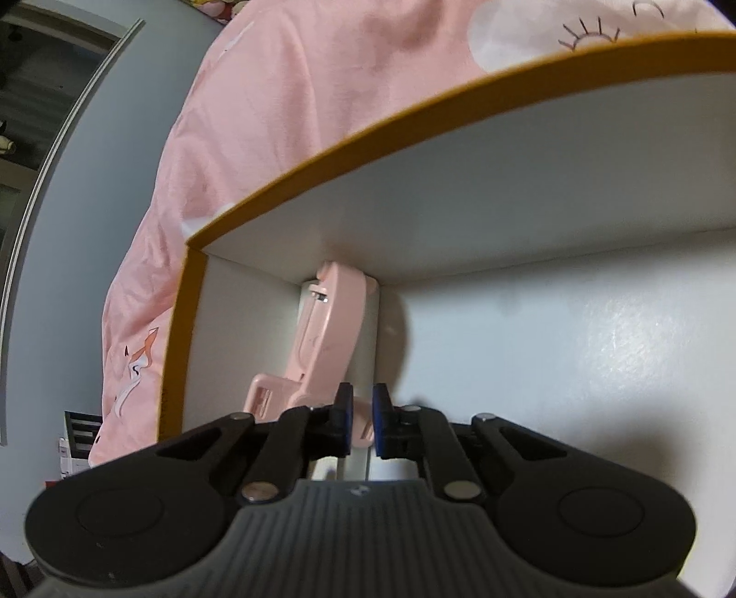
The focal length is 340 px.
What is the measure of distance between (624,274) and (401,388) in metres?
0.142

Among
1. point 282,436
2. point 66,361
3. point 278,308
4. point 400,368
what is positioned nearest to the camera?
point 282,436

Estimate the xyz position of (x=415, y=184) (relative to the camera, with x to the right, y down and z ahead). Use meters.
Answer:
(0.020, -0.047, 0.122)

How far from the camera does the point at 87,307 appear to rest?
989 millimetres

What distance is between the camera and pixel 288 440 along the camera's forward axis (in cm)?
7.7

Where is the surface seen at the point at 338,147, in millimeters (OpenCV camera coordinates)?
(-8, -54, 107)

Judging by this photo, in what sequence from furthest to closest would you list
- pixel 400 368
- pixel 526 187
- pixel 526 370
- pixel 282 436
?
pixel 400 368, pixel 526 370, pixel 526 187, pixel 282 436

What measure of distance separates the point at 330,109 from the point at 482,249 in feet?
0.504

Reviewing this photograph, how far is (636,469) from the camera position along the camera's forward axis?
0.354 feet

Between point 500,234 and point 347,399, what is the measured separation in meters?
0.102

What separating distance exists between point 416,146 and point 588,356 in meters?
0.124

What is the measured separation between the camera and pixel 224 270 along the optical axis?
20.9 cm

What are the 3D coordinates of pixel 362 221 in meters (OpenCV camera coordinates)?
(0.000, -0.040, 0.154)

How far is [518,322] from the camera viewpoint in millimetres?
167

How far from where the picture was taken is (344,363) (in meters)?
0.157

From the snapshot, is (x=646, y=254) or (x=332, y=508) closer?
(x=332, y=508)

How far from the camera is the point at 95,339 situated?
1.018m

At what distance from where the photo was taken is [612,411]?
4.89 inches

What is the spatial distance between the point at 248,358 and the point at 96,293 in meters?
1.225

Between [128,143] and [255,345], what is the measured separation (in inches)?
55.20

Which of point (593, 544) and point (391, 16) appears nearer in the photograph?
point (593, 544)

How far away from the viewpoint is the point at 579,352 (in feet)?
0.467

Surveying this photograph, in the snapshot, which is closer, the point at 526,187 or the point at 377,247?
the point at 526,187
